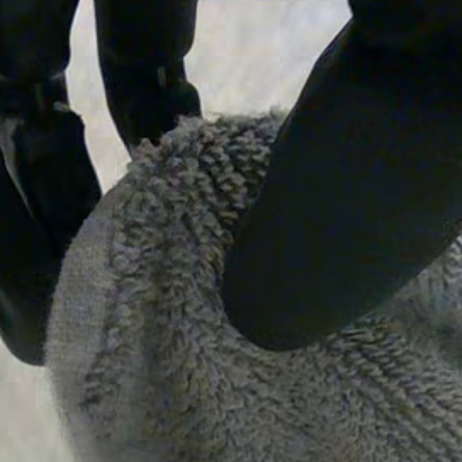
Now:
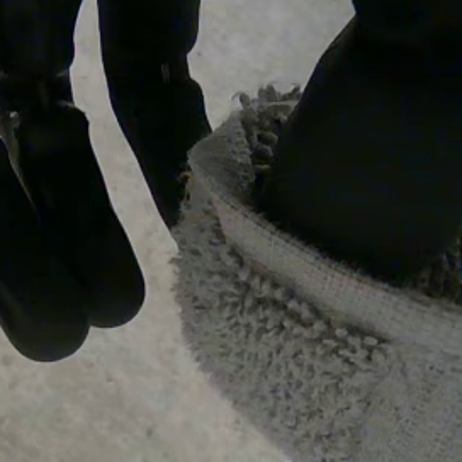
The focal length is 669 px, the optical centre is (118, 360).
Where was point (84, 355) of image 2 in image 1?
hidden
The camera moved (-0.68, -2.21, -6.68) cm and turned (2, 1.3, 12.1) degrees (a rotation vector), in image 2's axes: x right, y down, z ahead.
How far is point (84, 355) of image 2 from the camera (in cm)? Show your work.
In image 1: hidden, so can't triangulate
Depth ≈ 79.0 cm
